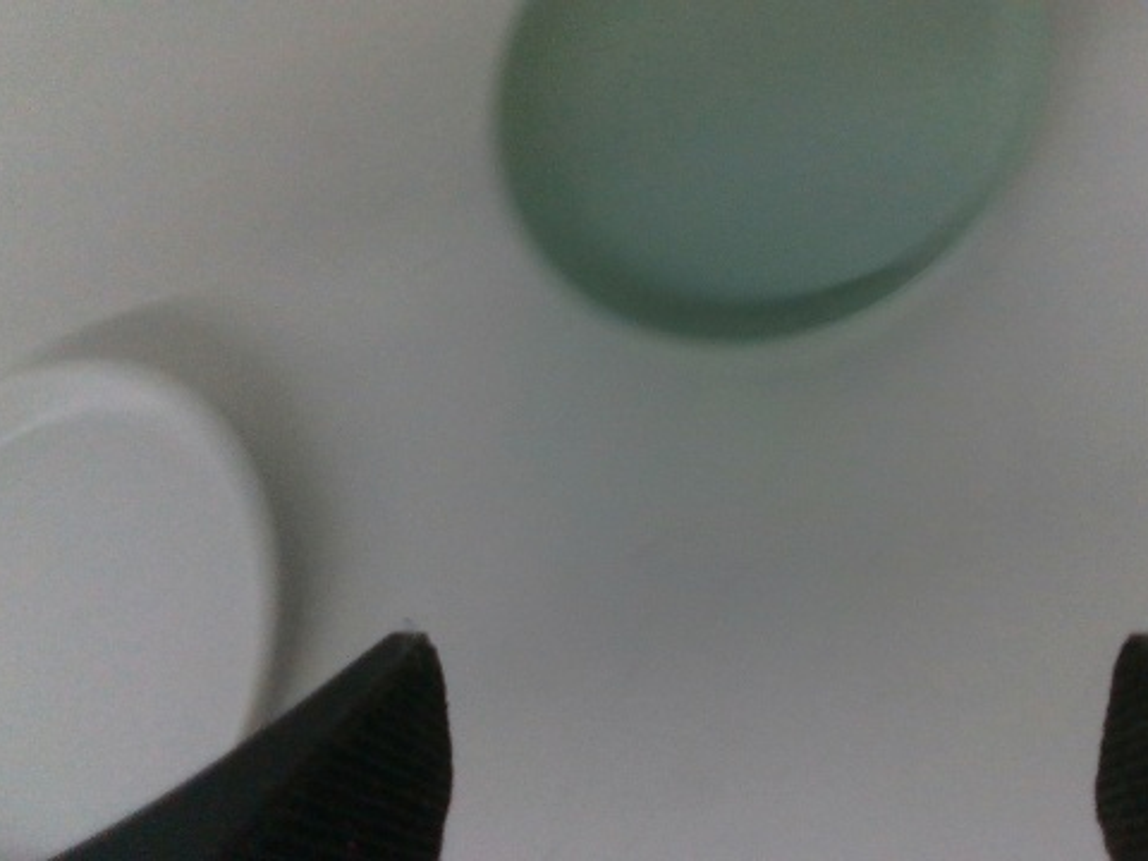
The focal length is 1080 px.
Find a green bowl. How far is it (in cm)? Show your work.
Pixel: (776, 154)
Edge pixels: (501, 171), (1015, 171)
Apparent size = 1015 - 501 = 514 px
True size ≈ 17.7 cm
Distance from the camera = focal length × true size / apparent size = 1080 × 17.7 / 514 = 37.2 cm
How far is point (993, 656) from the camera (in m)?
0.319
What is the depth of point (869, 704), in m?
0.324
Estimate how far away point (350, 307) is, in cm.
40.0
